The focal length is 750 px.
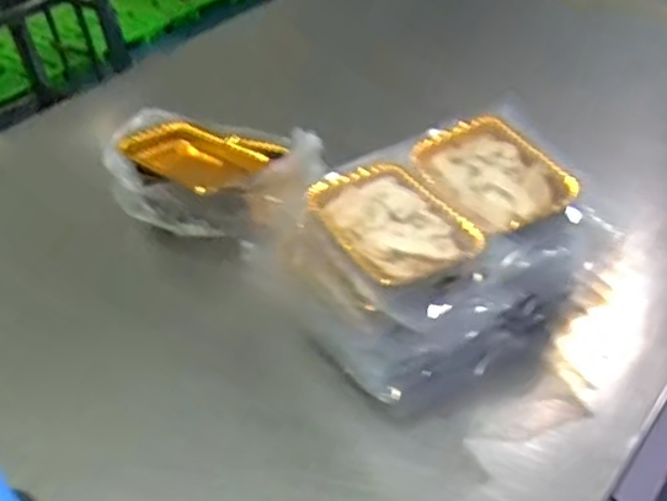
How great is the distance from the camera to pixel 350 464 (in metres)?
0.68

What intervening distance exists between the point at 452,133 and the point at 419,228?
0.656 ft

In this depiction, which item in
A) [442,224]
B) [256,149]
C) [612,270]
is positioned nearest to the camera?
[442,224]

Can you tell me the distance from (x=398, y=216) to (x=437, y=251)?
0.07 m

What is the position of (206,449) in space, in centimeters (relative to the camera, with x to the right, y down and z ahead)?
(-12.3, 19.3, 71.7)

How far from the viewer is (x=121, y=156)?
0.97 m

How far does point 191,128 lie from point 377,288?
0.48 meters

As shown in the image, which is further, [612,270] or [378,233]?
[612,270]

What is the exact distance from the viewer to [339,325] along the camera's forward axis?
737 mm

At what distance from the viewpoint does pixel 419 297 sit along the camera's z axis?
70.3cm

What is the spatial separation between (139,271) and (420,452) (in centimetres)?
56.8

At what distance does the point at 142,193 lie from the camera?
0.96 meters

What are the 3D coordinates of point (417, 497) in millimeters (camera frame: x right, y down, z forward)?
(76, 221, 653)

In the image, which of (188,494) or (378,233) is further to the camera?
(378,233)

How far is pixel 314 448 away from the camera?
27.73 inches

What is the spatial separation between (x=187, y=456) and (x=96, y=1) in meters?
2.12

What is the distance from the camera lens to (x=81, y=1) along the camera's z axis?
255.5 cm

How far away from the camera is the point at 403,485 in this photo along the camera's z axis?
0.66 m

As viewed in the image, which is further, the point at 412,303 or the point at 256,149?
the point at 256,149

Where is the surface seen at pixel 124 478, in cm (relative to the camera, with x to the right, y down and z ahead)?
(-20.5, 22.4, 73.3)

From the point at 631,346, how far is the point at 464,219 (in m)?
0.24

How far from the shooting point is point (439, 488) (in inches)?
25.97

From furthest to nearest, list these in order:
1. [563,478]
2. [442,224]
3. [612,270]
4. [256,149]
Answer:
1. [256,149]
2. [612,270]
3. [442,224]
4. [563,478]
